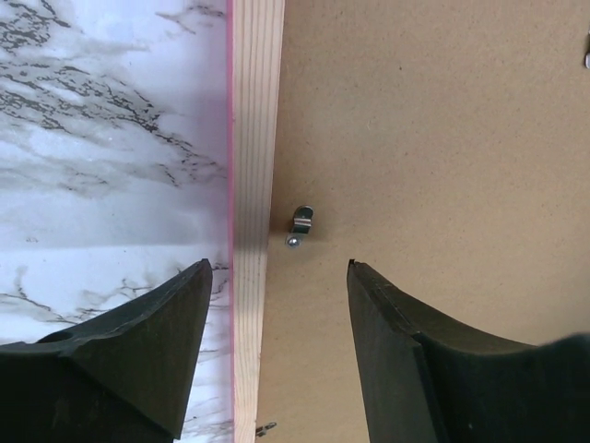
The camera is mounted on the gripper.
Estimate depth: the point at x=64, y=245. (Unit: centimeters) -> 14.7
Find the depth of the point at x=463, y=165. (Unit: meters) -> 0.161
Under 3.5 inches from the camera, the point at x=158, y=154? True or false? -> False
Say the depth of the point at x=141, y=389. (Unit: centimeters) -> 8.2
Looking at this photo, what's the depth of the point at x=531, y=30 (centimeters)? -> 13.3
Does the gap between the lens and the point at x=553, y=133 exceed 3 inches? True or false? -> True
